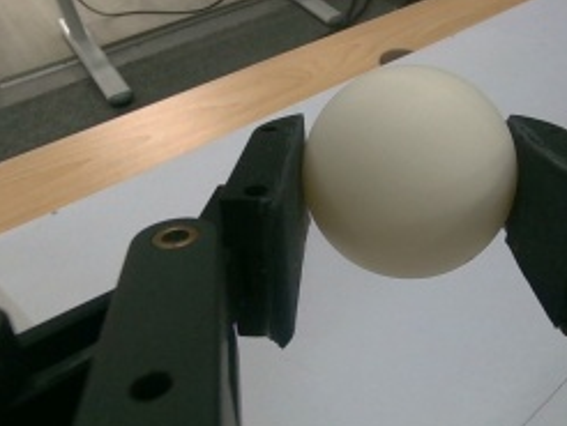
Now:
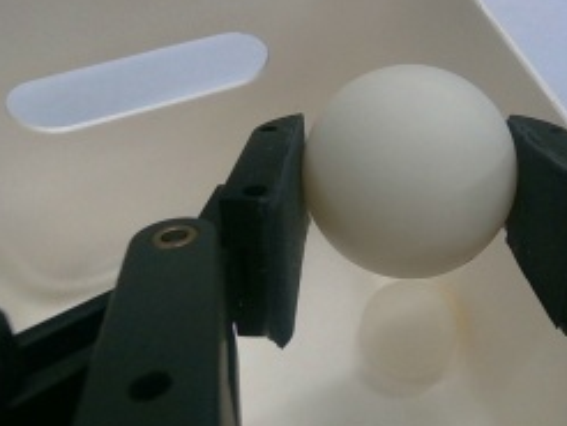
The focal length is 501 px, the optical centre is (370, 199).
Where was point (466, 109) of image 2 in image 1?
moved
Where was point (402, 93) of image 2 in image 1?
moved
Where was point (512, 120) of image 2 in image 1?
on the gripper
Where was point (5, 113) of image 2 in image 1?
out of view
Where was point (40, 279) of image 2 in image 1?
out of view
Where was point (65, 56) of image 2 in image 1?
out of view
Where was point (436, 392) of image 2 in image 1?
out of view
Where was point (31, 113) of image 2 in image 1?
out of view
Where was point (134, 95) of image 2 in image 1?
out of view
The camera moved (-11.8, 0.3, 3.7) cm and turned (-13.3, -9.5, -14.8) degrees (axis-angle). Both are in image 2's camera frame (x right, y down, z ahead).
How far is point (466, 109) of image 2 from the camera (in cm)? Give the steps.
In image 1: it moved, so can't triangulate
Depth by eye ~ 10.2 cm
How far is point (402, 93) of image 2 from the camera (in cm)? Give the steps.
In image 1: it moved, so can't triangulate
Depth by eye ~ 10.2 cm
